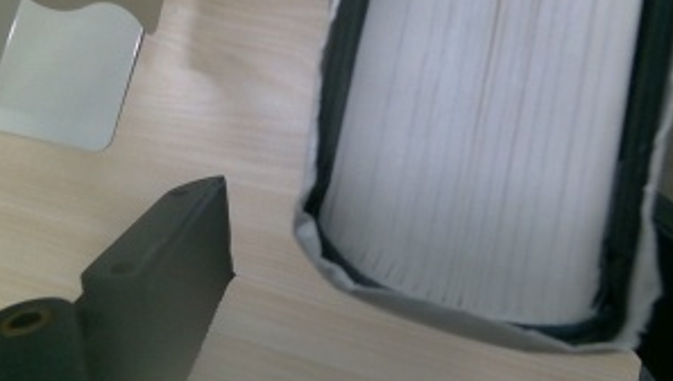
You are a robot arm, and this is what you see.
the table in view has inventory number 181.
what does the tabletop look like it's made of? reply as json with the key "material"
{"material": "wood or wood-effect laminate"}
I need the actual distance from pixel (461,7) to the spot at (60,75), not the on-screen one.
Straight line: 0.291 m.
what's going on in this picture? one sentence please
a thick book with a dark cover and a pale outer jacket is seen close up over a light wood-look table, with a dark gripper finger at the lower left and a shiny silvery plate at the upper left.
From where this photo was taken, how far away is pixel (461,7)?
0.081 m or so.
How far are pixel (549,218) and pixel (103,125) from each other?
They're about 0.278 m apart.
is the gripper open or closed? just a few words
it looks open
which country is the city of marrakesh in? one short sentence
marrakesh is in morocco.
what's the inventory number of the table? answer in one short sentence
the table's inventory number is 181.
